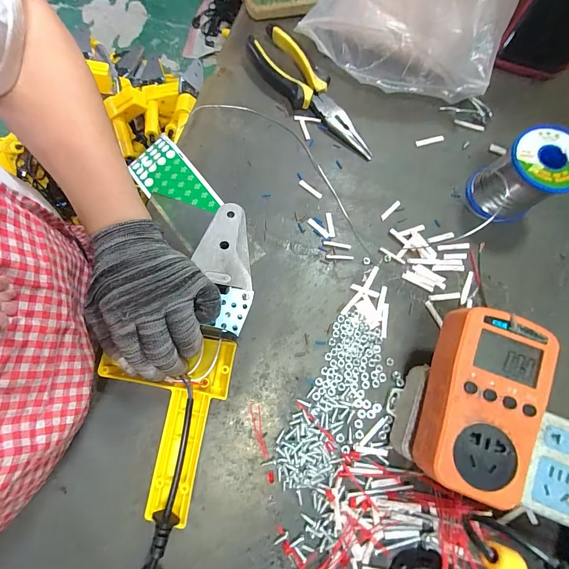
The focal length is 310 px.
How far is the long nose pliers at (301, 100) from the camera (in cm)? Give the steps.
Opposite edges: (267, 27), (369, 161)
Actual size parallel to the image plane: about 19.1 cm
Size in the image = sqrt((369 - 267)^2 + (161 - 27)^2) = 168 px
Distance = focal length * actual size / size in the image = 310 * 19.1 / 168 = 35.2 cm
